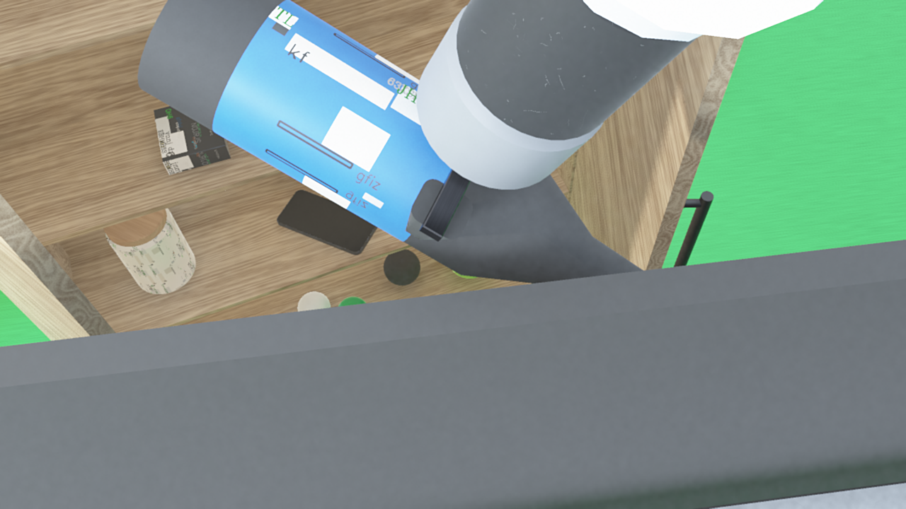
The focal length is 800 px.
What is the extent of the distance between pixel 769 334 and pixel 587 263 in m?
0.095

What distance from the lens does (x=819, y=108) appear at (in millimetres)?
1673

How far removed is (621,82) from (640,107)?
0.494 metres

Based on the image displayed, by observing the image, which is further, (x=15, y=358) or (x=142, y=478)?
(x=142, y=478)

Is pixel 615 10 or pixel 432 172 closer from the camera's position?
pixel 615 10

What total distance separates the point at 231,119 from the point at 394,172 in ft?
0.267

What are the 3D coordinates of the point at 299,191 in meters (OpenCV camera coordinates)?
(-0.241, -0.098, 1.259)

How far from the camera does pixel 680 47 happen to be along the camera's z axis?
25.5cm

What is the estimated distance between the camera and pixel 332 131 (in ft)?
1.237

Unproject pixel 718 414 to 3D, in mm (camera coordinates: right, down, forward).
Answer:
(159, 96, 480)

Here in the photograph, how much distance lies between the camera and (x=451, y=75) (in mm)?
307

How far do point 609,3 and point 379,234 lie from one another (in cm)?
100.4

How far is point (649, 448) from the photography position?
20.44 inches

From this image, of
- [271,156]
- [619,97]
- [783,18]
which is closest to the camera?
[783,18]

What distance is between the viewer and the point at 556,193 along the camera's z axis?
1.350 feet

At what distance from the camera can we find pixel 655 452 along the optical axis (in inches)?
20.74

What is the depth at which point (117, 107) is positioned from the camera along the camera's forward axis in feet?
3.375
